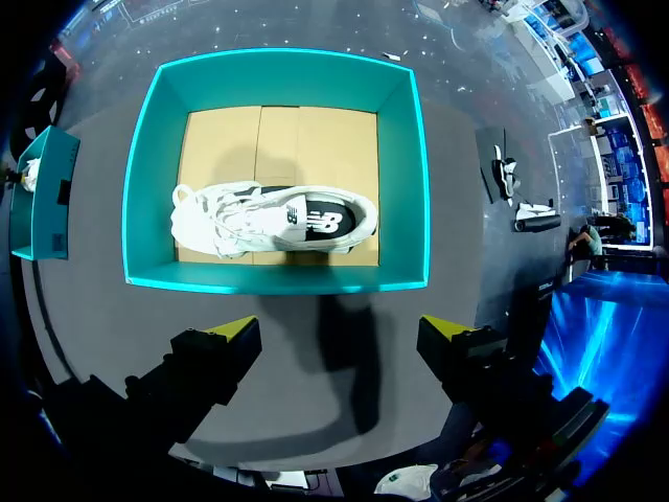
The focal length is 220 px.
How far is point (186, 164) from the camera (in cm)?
29.8
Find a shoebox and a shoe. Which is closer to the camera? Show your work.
Shoebox: pixel (277, 117), depth ≈ 32.9 cm
Shoe: pixel (228, 220), depth ≈ 24.6 cm
Compare the depths: 24.6 < 32.9
Closer to the camera: shoe
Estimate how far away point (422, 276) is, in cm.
24.5
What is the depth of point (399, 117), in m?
0.283
